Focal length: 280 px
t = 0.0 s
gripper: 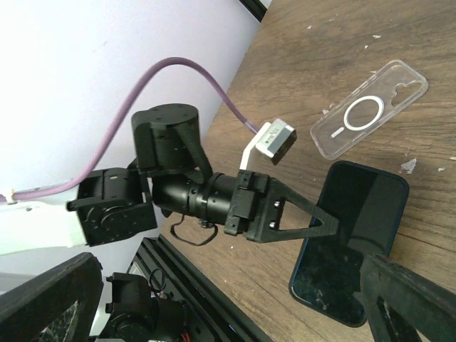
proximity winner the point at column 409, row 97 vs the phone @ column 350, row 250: The phone @ column 350, row 250.
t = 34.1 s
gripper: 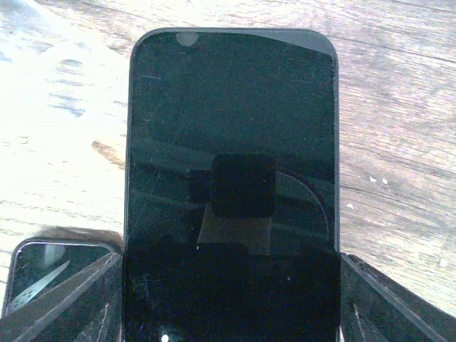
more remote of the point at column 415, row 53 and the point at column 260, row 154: The point at column 415, row 53.
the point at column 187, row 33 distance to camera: 9.4 cm.
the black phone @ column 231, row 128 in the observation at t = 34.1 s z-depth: 9.1 cm.
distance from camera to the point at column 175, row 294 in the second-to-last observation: 51.1 cm.
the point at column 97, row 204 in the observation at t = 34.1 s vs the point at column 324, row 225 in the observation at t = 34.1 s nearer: The point at column 324, row 225 in the observation at t = 34.1 s.
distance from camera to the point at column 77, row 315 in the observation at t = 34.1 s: 6.8 cm.
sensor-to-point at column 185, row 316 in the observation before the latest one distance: 45.9 cm.
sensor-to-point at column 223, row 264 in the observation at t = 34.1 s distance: 8.7 cm.
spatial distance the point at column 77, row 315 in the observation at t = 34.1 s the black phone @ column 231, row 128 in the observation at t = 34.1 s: 6.7 cm.
